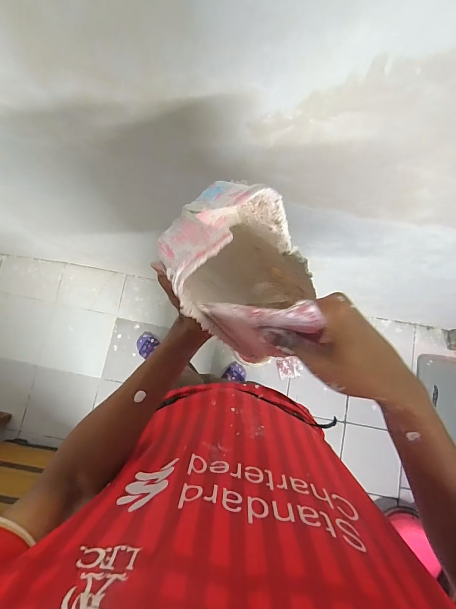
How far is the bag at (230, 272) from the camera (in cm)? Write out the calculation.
Opposite edges: (212, 184), (280, 357)
Physical size ≈ 19.6 cm
Apparent size = √((280 − 212)² + (357 − 184)²) = 186 px
Focal length ≈ 320 px
Distance = focal length × physical size / apparent size = 320 × 19.6 / 186 = 33.7 cm
